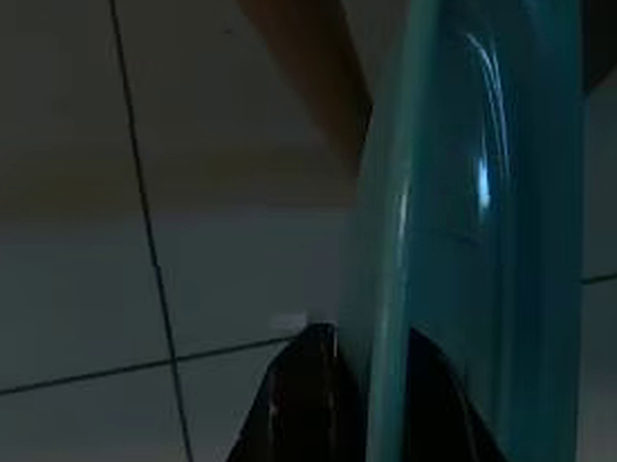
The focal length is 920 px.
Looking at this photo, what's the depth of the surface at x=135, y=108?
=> The camera is 0.686 metres from the surface at x=135, y=108.
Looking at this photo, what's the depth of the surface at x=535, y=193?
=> The camera is 0.212 metres from the surface at x=535, y=193.
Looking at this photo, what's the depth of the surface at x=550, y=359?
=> The camera is 0.221 metres from the surface at x=550, y=359.
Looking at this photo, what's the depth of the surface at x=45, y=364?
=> The camera is 0.673 metres from the surface at x=45, y=364.
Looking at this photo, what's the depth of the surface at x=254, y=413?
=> The camera is 0.086 metres from the surface at x=254, y=413.
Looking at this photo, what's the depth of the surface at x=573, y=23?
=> The camera is 0.203 metres from the surface at x=573, y=23.
